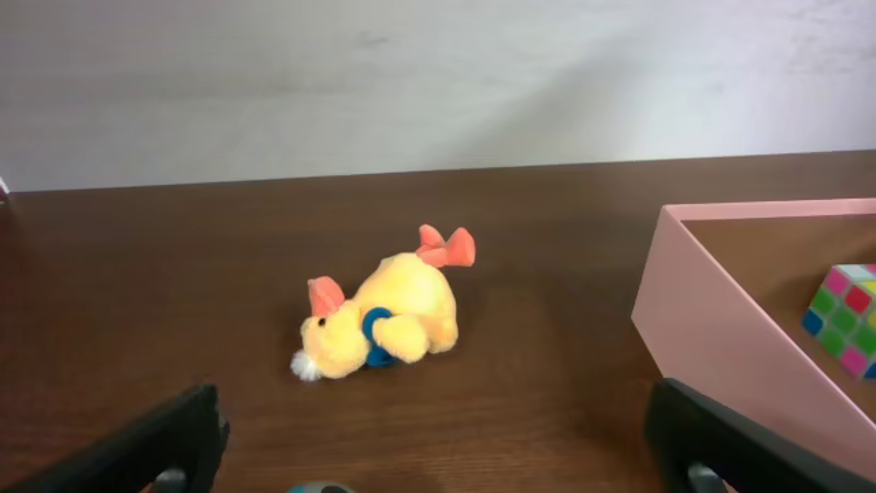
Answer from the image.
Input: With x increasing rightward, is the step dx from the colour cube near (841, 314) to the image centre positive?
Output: No.
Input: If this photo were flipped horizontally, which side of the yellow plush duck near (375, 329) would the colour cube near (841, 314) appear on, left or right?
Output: Left.
